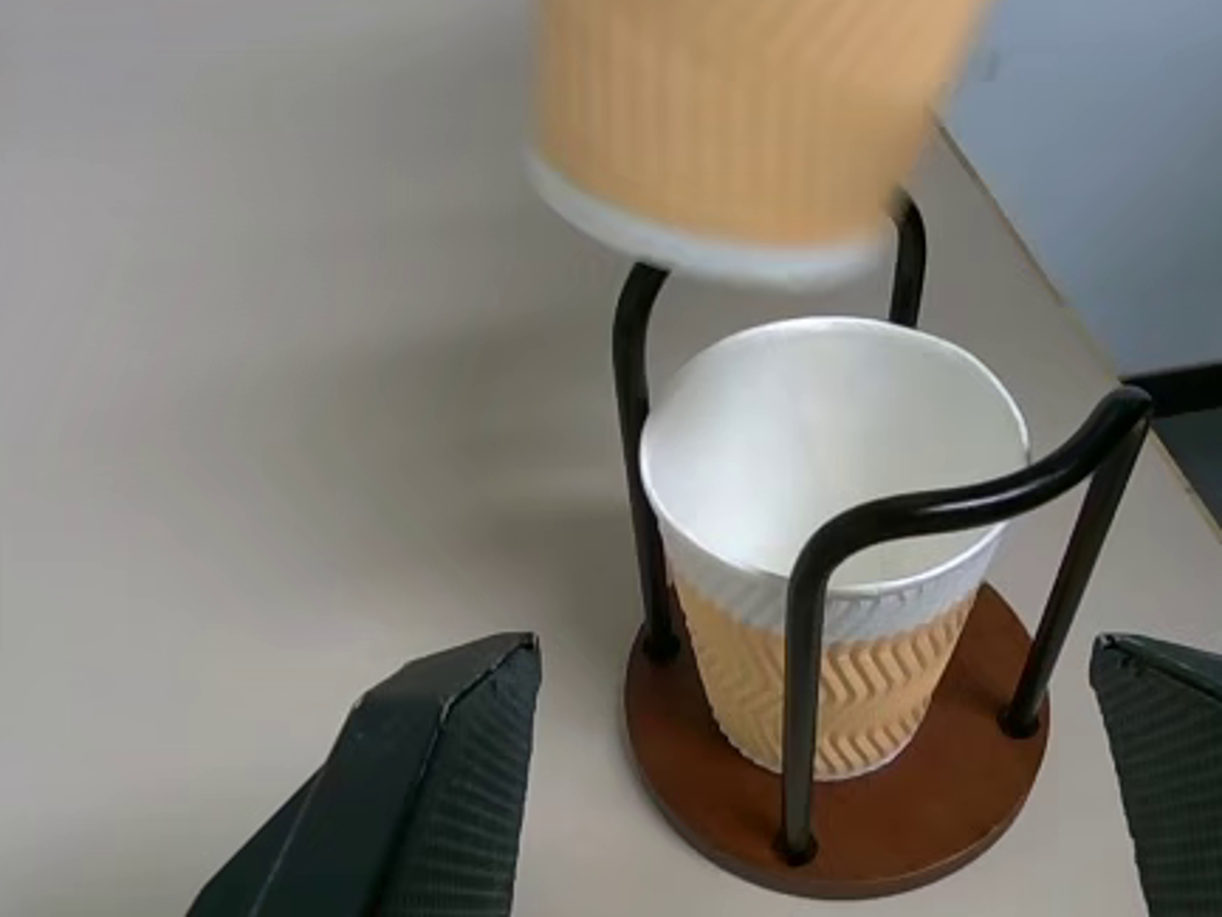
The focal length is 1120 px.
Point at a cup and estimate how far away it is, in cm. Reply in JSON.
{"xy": [743, 57], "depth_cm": 14.3}
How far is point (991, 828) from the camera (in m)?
0.25
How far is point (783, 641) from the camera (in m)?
0.21
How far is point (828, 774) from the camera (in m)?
0.25
